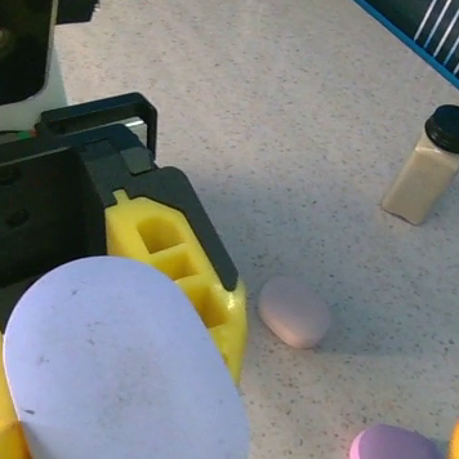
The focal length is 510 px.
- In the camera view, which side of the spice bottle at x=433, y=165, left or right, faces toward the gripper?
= left
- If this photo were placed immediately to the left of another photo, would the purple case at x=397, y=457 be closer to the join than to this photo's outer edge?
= yes
